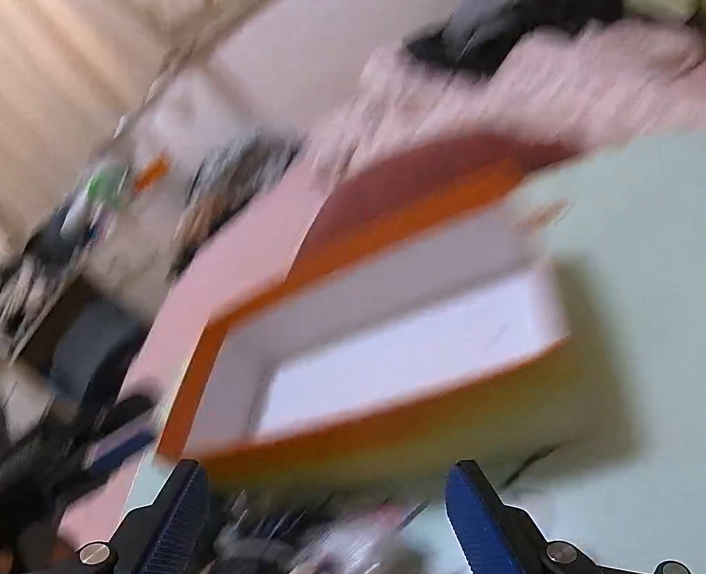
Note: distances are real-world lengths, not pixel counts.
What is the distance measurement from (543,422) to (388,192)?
273mm

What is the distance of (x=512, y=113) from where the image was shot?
0.564m

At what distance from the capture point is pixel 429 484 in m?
0.189

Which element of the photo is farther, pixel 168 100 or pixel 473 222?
pixel 168 100

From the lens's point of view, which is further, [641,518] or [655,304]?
[655,304]

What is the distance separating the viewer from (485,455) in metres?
0.176

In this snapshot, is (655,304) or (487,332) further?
(487,332)

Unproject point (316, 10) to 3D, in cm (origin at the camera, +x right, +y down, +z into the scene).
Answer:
(-9.6, -88.2, 114.0)

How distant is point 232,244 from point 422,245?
3.525ft

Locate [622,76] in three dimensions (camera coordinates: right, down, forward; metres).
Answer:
(0.416, -0.345, 0.509)

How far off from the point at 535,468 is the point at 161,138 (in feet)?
5.519

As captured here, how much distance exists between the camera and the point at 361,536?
0.160 metres

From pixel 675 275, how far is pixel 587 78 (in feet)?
1.871

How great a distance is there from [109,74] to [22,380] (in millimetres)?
1351

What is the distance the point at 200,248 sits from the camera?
145.2 cm

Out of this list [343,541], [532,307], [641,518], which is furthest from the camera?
[532,307]

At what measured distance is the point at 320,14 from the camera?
115.0 cm

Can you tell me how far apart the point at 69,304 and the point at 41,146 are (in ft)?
2.301

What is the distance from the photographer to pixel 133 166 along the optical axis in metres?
1.539

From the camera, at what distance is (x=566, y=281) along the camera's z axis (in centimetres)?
22.4

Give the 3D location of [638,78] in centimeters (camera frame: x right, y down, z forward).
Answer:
(42.7, -33.5, 48.2)

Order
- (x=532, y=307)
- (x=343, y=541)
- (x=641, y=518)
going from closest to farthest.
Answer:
1. (x=641, y=518)
2. (x=343, y=541)
3. (x=532, y=307)

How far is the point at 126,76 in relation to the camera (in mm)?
1239
